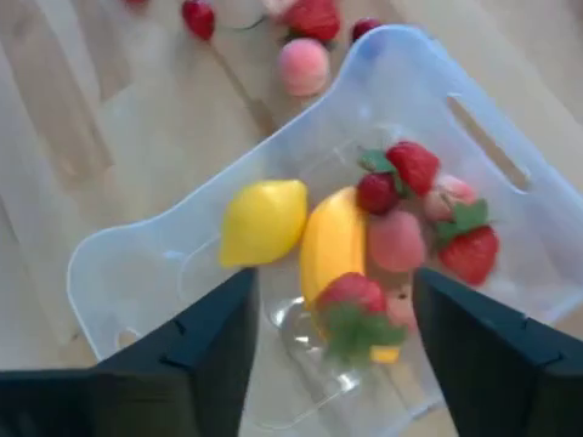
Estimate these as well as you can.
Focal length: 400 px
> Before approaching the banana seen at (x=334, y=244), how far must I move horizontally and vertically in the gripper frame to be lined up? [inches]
Right by 0.1 in / down by 1.2 in.
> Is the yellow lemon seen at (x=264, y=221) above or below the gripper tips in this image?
Above.
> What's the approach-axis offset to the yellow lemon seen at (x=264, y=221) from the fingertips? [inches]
4.0 in.
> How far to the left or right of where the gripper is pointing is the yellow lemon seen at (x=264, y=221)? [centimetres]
Left by 3.5 cm.
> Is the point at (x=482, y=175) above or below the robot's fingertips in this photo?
Above.
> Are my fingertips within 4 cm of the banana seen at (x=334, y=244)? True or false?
False.
